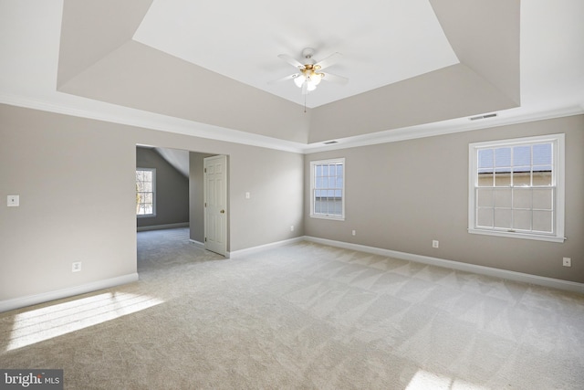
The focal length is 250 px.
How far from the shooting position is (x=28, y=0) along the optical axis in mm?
1766

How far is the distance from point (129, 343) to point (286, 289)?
6.34 feet

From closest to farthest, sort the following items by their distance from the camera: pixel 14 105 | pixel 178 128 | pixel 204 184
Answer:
pixel 14 105
pixel 178 128
pixel 204 184

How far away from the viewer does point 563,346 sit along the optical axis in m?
2.26

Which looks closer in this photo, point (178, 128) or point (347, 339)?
point (347, 339)

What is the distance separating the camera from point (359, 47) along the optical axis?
2.88m

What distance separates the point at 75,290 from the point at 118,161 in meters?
1.88

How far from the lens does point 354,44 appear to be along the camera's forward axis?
2.82 m

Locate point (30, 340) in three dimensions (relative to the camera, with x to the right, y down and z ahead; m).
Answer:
(-2.49, 1.38, 2.34)

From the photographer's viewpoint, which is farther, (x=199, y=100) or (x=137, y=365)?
(x=199, y=100)

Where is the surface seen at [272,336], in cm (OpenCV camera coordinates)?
(-19, 140, 243)

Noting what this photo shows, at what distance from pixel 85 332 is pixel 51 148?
234 centimetres

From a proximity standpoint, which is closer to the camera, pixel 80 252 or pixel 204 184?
pixel 80 252

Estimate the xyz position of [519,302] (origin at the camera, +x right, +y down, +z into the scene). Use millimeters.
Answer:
(2897, 1370, 3123)

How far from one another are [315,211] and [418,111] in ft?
11.7

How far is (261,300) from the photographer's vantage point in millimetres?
3230

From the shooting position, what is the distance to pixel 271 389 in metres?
1.78

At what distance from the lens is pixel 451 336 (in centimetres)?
243

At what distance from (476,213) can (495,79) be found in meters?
2.23

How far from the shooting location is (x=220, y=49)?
291 cm

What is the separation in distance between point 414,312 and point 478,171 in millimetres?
2889

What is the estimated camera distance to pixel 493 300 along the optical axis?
126 inches

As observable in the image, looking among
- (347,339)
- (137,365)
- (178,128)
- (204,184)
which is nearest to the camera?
(137,365)
